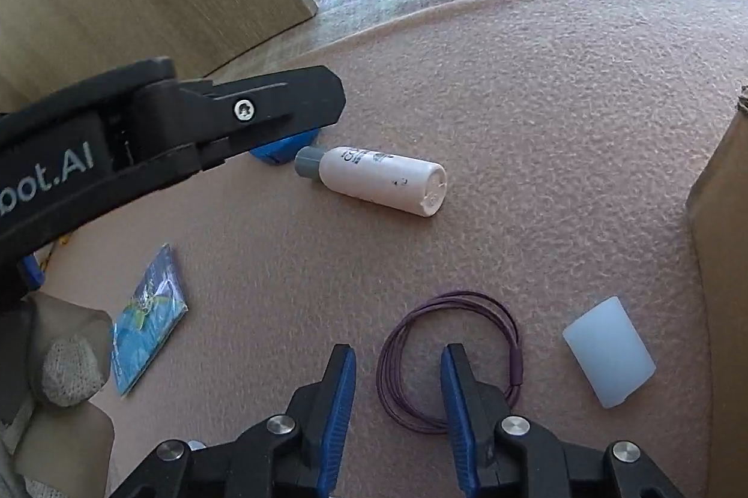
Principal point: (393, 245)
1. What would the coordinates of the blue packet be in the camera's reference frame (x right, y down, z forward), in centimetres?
(-15.4, 3.1, 20.0)
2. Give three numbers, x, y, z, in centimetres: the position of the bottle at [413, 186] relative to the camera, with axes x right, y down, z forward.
(0.6, -2.6, 13.1)
